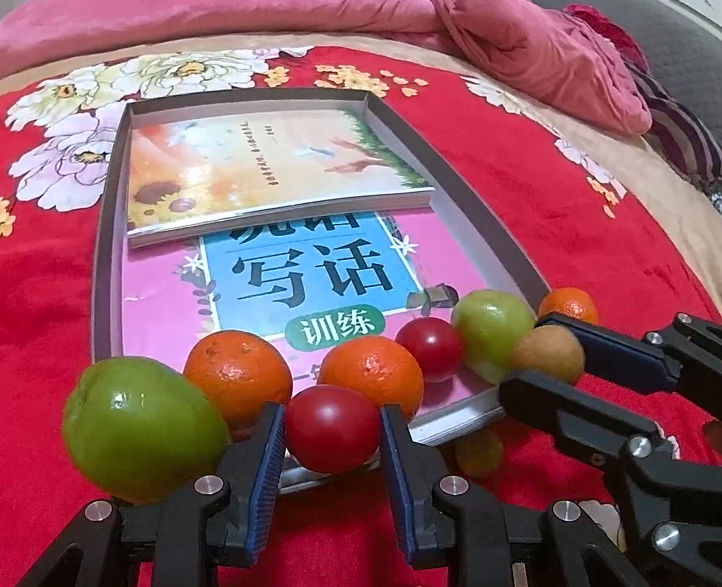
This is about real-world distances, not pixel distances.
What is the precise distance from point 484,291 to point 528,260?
0.05m

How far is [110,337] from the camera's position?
0.13m

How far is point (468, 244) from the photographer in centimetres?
24.5

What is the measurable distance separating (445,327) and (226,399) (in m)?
0.10

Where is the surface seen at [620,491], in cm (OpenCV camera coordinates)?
(7.3, 5.3, 7.4)

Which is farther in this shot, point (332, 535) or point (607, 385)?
point (607, 385)

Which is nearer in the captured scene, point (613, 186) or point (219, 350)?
point (219, 350)

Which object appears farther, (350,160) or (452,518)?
(350,160)

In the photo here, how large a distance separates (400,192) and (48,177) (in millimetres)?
258

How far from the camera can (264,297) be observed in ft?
0.60

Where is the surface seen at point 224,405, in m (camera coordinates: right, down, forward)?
(-0.045, 0.037, 0.114)

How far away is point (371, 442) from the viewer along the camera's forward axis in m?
0.11

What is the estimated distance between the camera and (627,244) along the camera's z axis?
0.31m

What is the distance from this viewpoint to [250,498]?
7.0 centimetres

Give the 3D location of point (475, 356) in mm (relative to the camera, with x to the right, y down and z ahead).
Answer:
(53, 28, 167)

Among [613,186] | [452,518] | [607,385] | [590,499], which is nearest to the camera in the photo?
[452,518]

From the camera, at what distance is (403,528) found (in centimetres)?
6.9

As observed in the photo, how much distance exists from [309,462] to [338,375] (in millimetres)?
35

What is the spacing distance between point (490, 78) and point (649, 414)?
634 mm

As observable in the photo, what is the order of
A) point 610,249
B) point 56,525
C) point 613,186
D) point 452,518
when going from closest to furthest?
point 452,518 → point 56,525 → point 610,249 → point 613,186

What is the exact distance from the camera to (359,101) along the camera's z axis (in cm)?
32.6

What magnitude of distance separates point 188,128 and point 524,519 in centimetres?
31.2

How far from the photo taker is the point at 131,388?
0.259 feet
